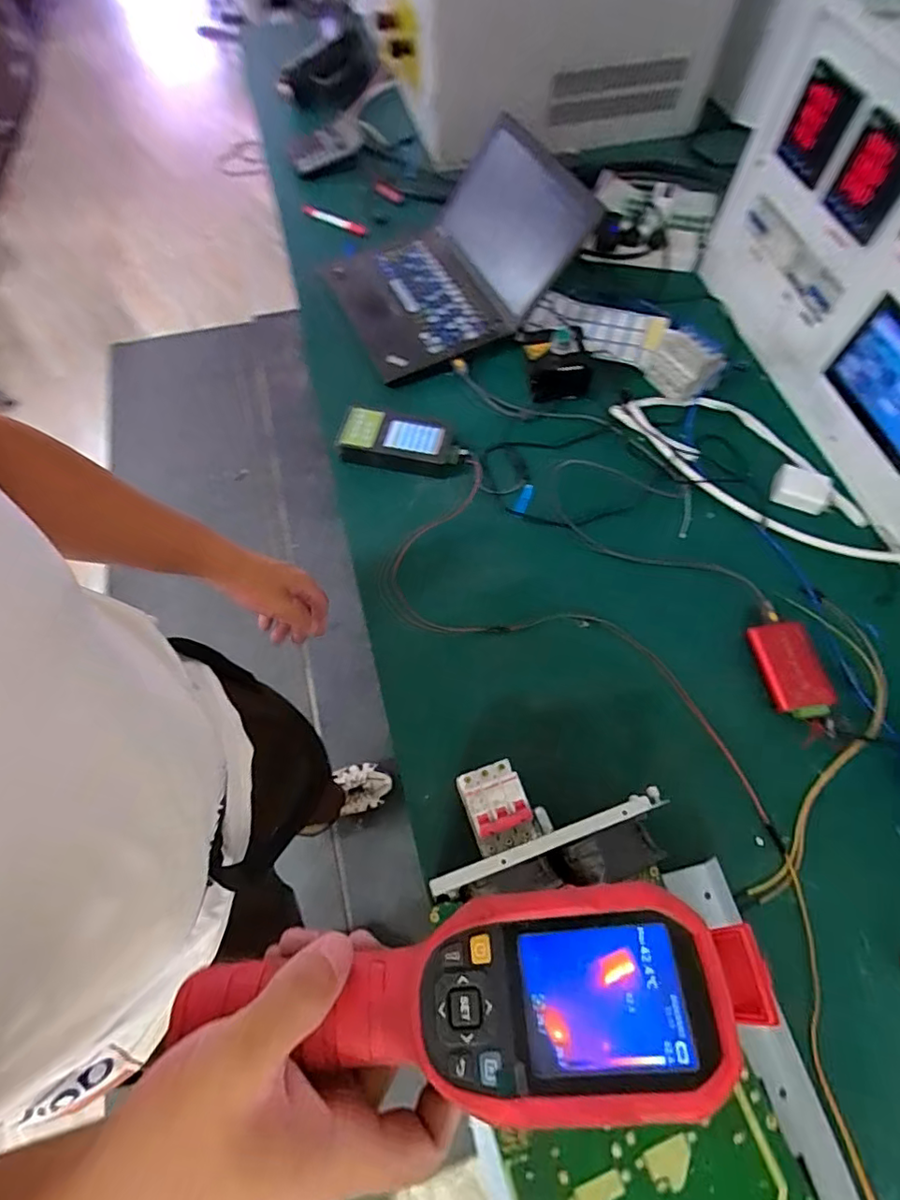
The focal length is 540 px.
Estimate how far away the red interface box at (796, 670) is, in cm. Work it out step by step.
Opposite edges: (771, 622), (813, 718)
Physical size ≈ 11.6 cm
Size in pixels = √((813 - 771)² + (718 - 622)²) = 105 px
Depth = focal length · physical size / size in pixels = 540 · 11.6 / 105 = 59.7 cm
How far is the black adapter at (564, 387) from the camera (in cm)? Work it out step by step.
Opposite edges: (530, 387), (591, 379)
Physical size ≈ 8.9 cm
Size in pixels = √((591 - 530)² + (387 - 379)²) = 62 px
Depth = focal length · physical size / size in pixels = 540 · 8.9 / 62 = 77.5 cm
